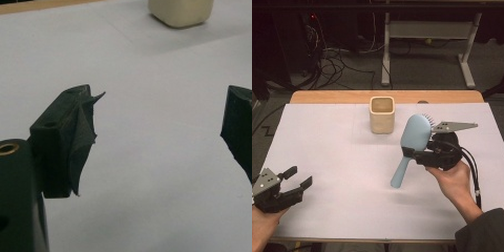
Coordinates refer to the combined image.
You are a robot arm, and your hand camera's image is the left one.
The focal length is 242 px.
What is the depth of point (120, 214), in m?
0.155
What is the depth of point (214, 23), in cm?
38.4
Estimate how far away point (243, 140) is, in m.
0.096
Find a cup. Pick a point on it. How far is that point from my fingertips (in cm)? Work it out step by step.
Where the fingertips would meet: pixel (157, 108), depth ≈ 10.8 cm
Cup: pixel (182, 6), depth ≈ 32.9 cm
Forward = object depth − fingertip depth = 32.9 − 10.8 = 22.1 cm
Right of the fingertips ≈ 4.4 cm
Down from the fingertips ≈ -15.0 cm
Straight-line distance = √(forward² + right² + down²) = √(22.1² + 4.4² + (-15.0)²) = 27.1 cm
